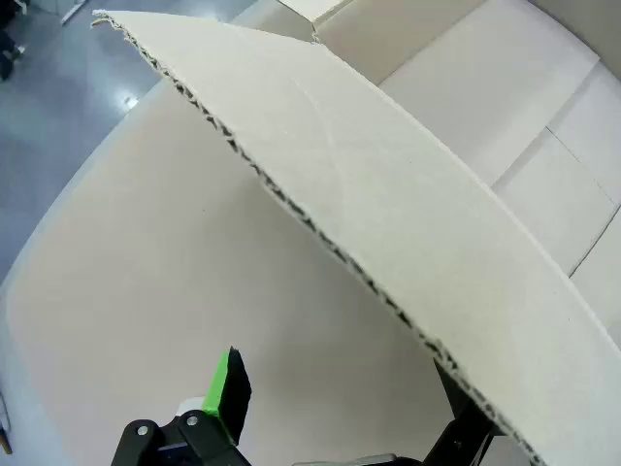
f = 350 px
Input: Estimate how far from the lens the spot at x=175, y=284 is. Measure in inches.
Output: Around 11.2 in.
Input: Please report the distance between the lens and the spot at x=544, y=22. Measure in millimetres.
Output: About 244 mm from the camera.
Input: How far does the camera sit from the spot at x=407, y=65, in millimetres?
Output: The camera is 266 mm from the spot at x=407, y=65.
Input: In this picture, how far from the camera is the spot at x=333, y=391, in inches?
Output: Its depth is about 9.6 in.
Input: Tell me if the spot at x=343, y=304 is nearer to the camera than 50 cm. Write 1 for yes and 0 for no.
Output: 1
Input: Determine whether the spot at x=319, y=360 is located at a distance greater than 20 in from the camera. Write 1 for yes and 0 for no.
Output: 0
